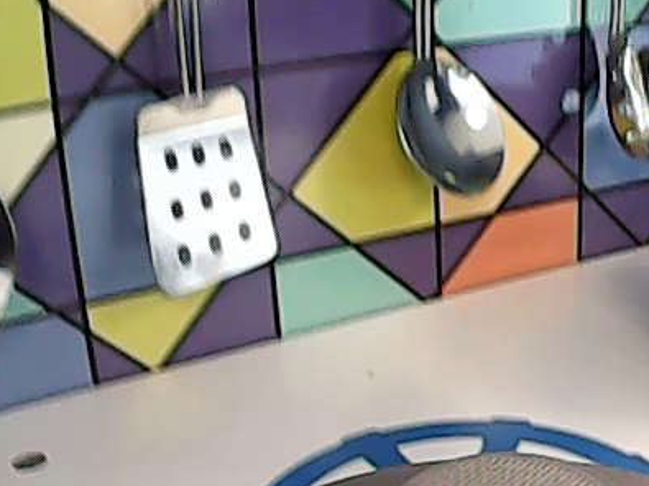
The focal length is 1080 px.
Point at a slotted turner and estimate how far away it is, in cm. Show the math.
Position in the image: (209, 222)
Edges: (138, 124), (246, 102)
Span in pixels = sqrt((246 - 138)^2 + (124 - 102)^2) = 110 px
Actual span: about 2.9 cm
Depth = focal length * actual span / span in pixels = 1080 * 2.9 / 110 = 28.5 cm
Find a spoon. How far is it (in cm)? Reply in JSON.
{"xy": [451, 128], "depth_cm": 28.2}
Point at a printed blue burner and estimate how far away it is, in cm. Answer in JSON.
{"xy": [378, 447], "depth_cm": 24.8}
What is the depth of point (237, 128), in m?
0.275
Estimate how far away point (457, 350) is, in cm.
30.0
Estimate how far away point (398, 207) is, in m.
0.317
